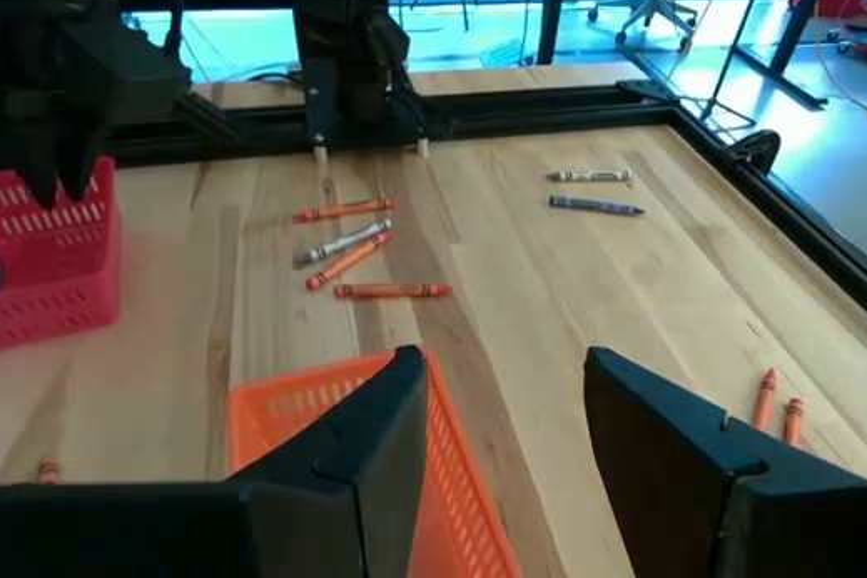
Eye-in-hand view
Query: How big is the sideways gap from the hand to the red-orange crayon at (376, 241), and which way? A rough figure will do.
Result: left 0.09 metres
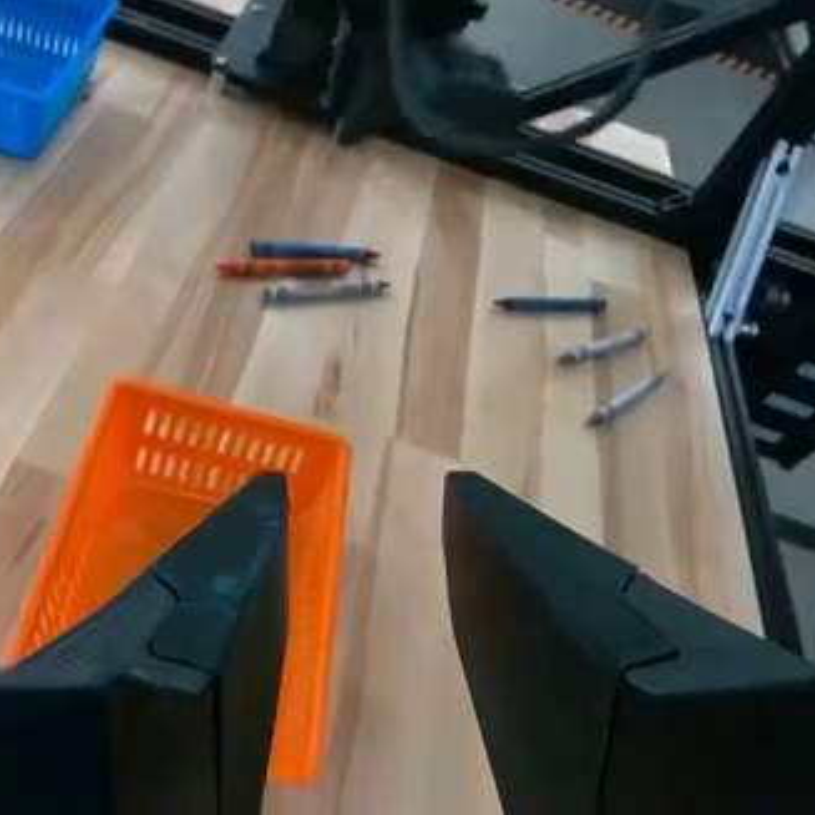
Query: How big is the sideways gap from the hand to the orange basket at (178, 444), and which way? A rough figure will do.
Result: left 0.07 metres
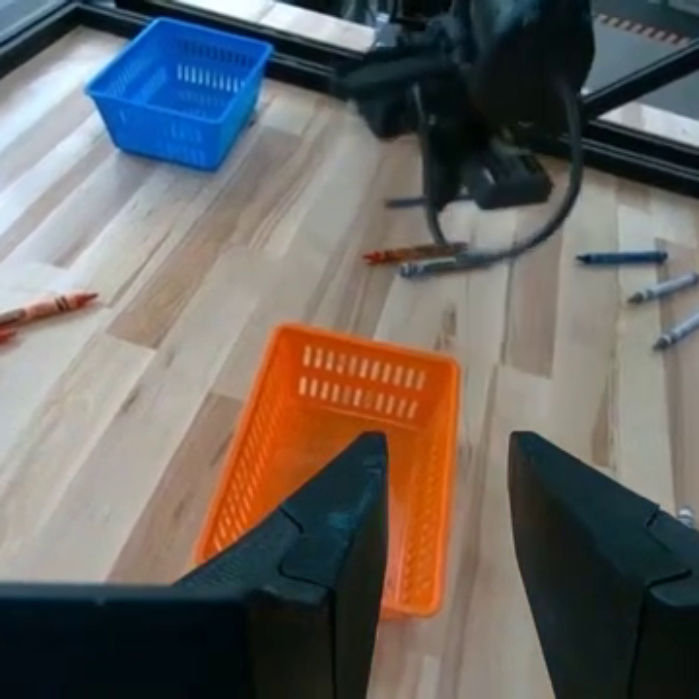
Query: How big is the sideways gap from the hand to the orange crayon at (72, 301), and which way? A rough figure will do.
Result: left 0.23 metres
